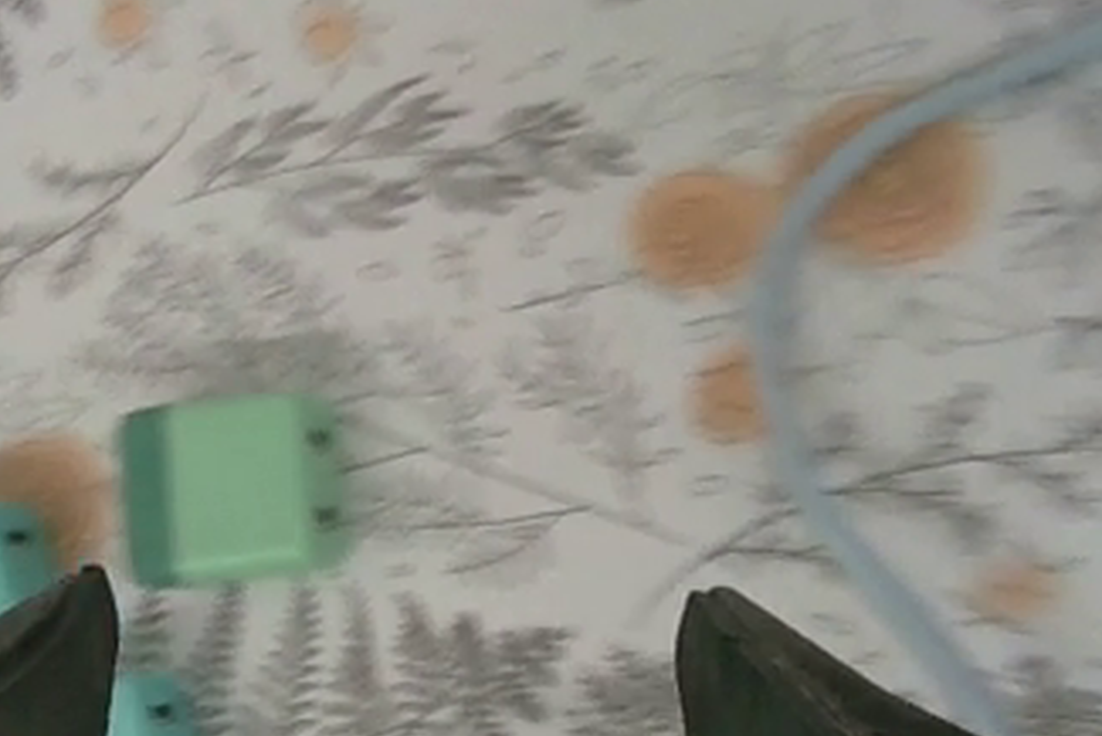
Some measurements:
### What gripper opening do I need for the small green box-shaped plug seen at (235,479)?
(A) 11 centimetres
(B) 5 centimetres
(B)

### If I'm looking through this camera, how far away is the small green box-shaped plug seen at (235,479)?
(A) 30 centimetres
(B) 43 centimetres
(A)

